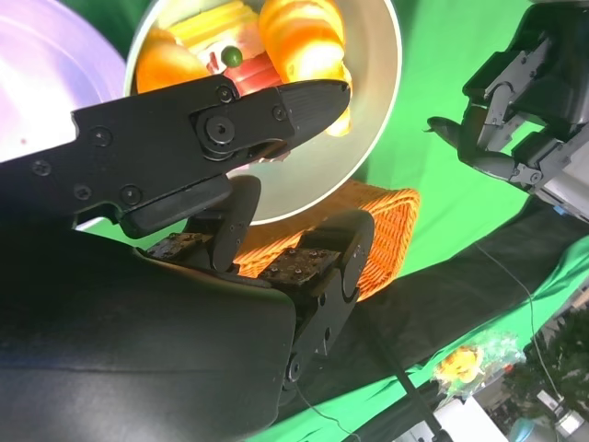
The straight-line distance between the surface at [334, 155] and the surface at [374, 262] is 24.3 cm.
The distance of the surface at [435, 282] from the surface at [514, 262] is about 24.5 cm.
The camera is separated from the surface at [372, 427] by 107.1 cm.
